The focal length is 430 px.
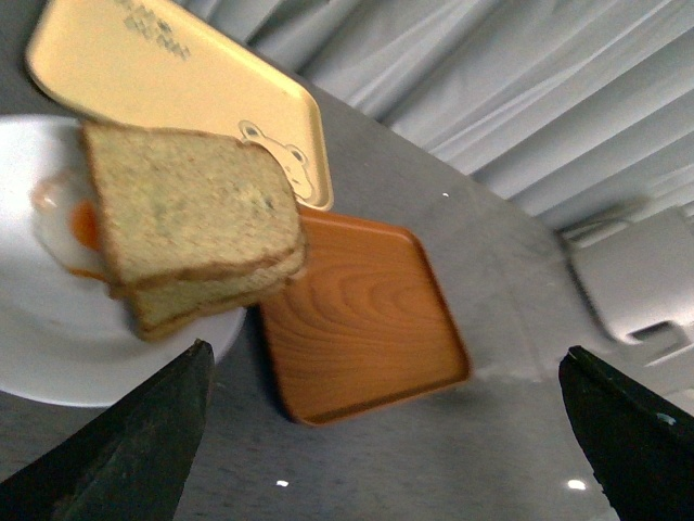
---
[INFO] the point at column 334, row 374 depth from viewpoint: 39 cm
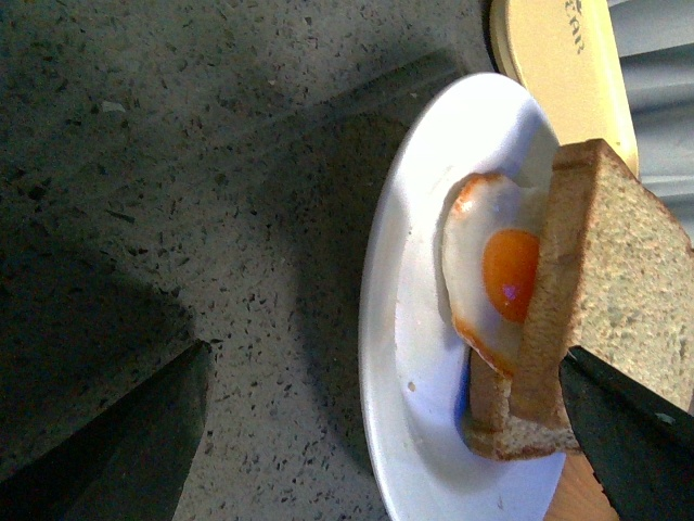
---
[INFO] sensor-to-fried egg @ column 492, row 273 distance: 18 cm
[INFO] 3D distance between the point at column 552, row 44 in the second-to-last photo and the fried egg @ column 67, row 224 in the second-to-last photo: 66 cm
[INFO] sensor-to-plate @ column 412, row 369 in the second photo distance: 17 cm
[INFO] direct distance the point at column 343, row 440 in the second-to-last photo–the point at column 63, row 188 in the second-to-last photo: 28 cm
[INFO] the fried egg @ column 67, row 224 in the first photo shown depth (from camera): 27 cm
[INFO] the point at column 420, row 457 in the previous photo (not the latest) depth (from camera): 42 cm
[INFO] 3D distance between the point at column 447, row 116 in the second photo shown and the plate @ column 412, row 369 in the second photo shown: 10 cm
